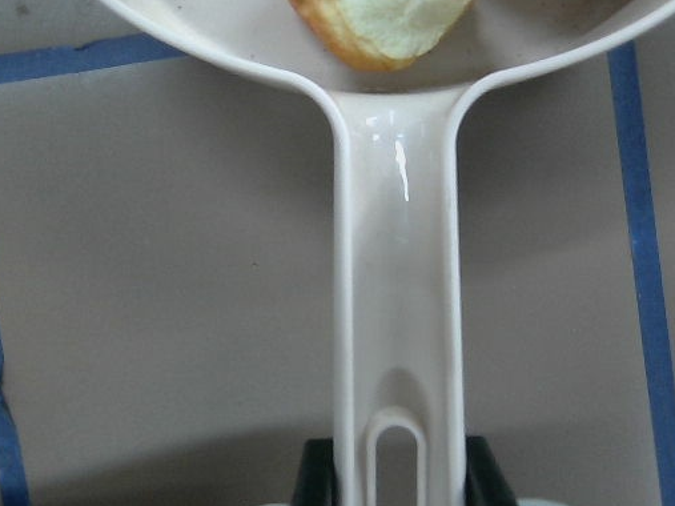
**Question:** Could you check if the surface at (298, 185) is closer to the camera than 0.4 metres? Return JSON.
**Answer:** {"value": true}

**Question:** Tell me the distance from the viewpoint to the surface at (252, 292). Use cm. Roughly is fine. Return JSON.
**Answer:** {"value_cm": 22}

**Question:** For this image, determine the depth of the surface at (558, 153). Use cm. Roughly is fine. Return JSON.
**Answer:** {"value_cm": 22}

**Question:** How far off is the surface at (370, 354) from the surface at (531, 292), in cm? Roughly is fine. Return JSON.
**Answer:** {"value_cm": 10}

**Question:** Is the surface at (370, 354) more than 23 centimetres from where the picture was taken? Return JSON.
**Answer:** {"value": false}

